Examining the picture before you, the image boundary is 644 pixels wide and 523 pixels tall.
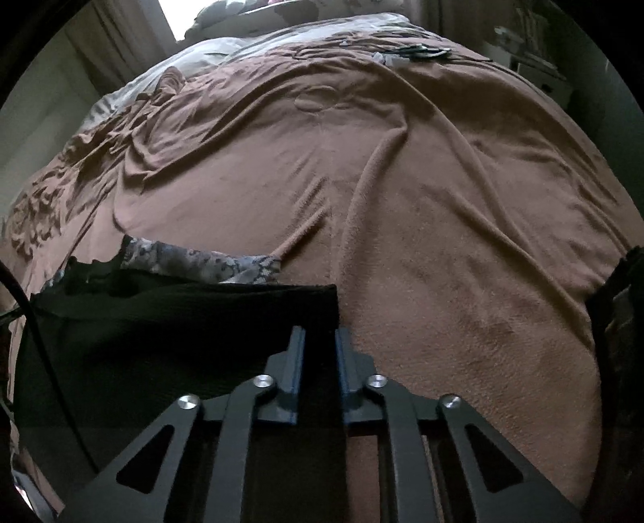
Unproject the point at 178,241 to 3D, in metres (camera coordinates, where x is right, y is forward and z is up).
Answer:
(-0.132, 0.217, 0.030)

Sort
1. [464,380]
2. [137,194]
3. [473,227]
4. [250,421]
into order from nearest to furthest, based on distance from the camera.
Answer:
[250,421] → [464,380] → [473,227] → [137,194]

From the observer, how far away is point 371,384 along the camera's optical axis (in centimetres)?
7.9

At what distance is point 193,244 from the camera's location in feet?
0.69

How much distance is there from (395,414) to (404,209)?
15.7cm

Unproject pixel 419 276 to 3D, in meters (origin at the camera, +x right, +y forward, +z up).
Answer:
(0.067, 0.161, -0.002)

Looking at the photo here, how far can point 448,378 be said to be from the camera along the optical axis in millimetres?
122

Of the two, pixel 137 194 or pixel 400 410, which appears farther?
pixel 137 194

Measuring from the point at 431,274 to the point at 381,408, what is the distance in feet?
0.37

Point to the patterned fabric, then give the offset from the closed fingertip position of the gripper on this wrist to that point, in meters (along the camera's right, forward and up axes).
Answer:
(209,262), offset (-0.081, 0.048, 0.045)

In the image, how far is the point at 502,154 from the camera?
189 millimetres

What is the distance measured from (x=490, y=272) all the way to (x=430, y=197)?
76 mm

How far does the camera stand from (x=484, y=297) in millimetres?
142

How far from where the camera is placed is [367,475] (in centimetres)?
10.8

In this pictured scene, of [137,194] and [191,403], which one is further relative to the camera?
[137,194]

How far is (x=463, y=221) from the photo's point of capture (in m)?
0.17

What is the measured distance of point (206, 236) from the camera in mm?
212

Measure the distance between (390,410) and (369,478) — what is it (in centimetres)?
8.5
